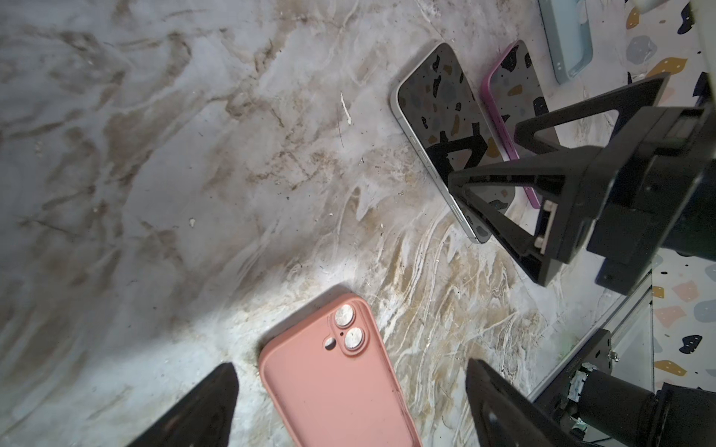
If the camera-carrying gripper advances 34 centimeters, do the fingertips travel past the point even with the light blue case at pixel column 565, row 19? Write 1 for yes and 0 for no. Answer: 1
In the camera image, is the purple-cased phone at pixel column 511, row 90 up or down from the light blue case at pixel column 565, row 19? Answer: down
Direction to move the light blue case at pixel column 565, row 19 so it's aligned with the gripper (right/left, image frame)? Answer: left
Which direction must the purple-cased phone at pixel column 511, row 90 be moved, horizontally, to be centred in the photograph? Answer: left
